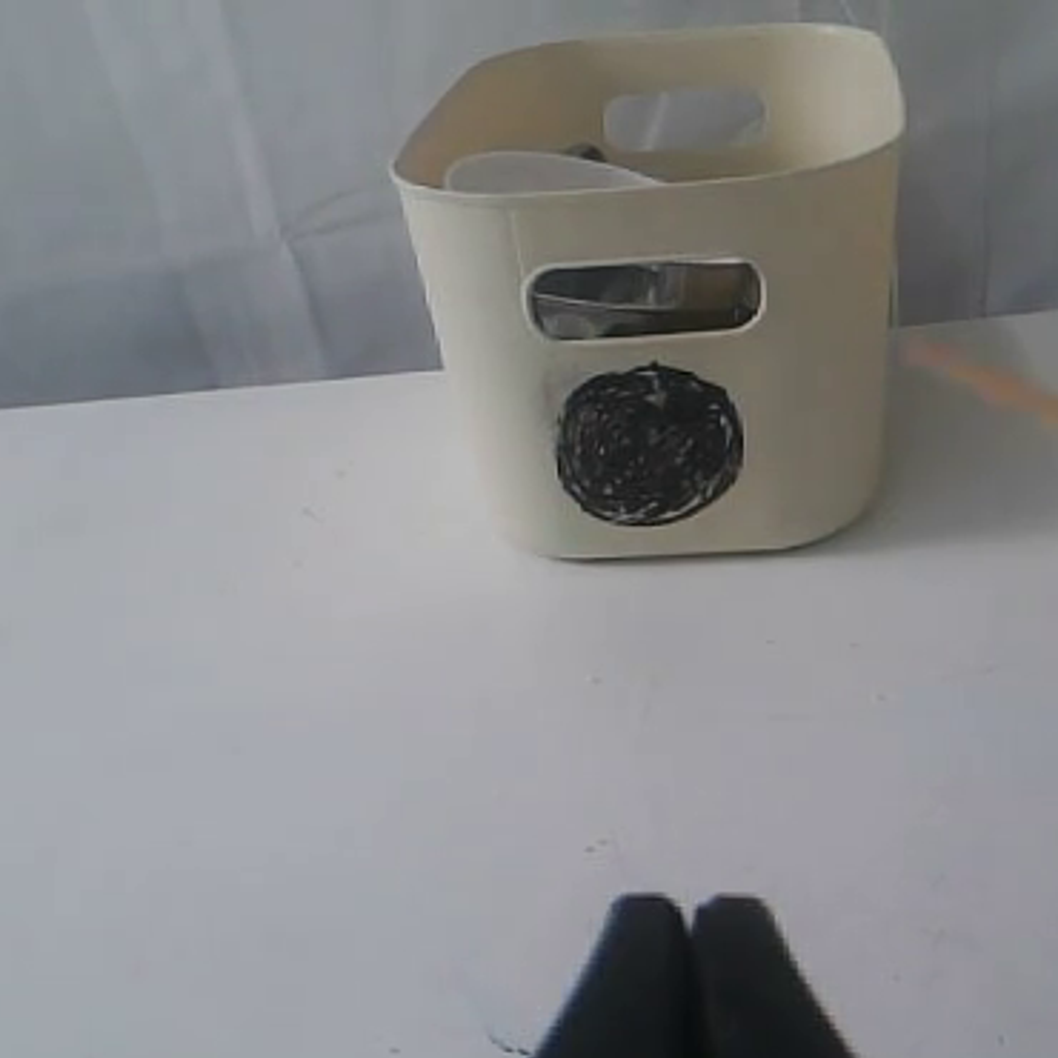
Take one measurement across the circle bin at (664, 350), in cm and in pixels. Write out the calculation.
Physical size ≈ 15.7 cm
Edge pixels: (430, 308), (889, 280)
Size in pixels = √((889 − 430)² + (308 − 280)²) = 460 px
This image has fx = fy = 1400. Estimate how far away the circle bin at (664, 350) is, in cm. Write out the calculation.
Distance = focal length × physical size ÷ size in pixels = 1400 × 15.7 ÷ 460 = 47.8 cm
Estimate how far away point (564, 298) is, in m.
0.467
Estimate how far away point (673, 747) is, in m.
0.431
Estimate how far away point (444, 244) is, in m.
0.459
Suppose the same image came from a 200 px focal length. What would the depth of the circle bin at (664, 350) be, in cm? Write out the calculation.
Distance = focal length × physical size ÷ size in pixels = 200 × 15.7 ÷ 460 = 6.8 cm
